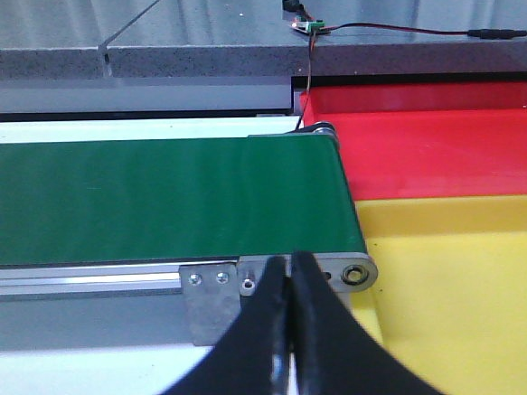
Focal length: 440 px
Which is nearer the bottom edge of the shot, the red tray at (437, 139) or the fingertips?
The fingertips
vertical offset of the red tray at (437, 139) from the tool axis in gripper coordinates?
3.2 inches down
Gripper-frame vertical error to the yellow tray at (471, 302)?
5.0 inches down
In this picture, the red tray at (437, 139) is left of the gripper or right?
Right
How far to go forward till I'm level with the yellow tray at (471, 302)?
Approximately 6.5 inches
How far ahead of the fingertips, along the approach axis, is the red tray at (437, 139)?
Approximately 16.0 inches
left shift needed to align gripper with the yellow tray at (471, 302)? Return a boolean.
False
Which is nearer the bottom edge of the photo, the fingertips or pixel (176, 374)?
Pixel (176, 374)
